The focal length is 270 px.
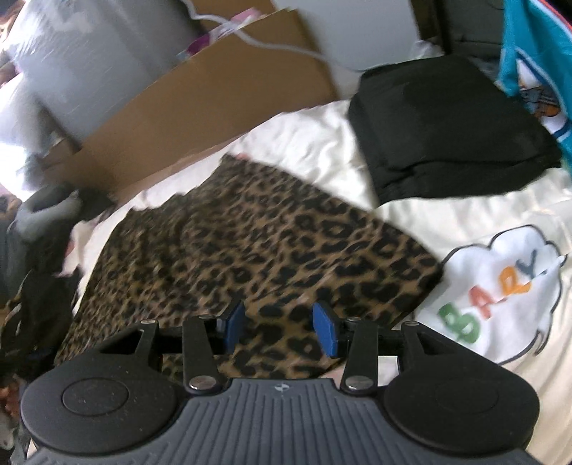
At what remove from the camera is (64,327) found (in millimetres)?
407

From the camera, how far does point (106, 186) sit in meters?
0.788

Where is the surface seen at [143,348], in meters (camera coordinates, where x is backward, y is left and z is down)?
(-0.063, 0.040, 0.030)

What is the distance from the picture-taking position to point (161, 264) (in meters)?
0.364

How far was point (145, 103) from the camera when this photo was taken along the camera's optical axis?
52.8cm

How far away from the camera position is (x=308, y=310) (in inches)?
8.54

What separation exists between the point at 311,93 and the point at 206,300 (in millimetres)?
433

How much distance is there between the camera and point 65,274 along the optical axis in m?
0.530

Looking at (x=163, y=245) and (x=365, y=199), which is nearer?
(x=365, y=199)

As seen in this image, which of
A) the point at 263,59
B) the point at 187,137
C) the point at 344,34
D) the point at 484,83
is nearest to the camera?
the point at 484,83

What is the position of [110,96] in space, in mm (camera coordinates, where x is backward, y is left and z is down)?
(-537, 485, -405)

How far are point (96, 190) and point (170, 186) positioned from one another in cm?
48.0

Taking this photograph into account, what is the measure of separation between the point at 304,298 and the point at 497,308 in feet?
0.562

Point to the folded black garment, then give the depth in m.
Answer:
[443, 132], 0.256 m

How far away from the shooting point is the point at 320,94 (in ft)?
1.548

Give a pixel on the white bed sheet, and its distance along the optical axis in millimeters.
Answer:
[307, 140], 401 millimeters

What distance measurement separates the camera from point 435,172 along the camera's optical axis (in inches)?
9.63

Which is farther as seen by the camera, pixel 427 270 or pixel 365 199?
pixel 365 199

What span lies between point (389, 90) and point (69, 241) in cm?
86.2
